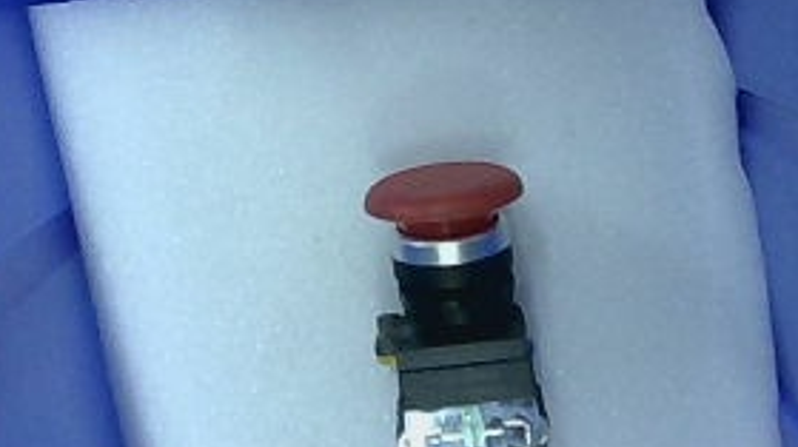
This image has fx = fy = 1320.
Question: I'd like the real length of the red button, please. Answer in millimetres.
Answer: 35 mm

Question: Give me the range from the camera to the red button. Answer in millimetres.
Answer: 303 mm

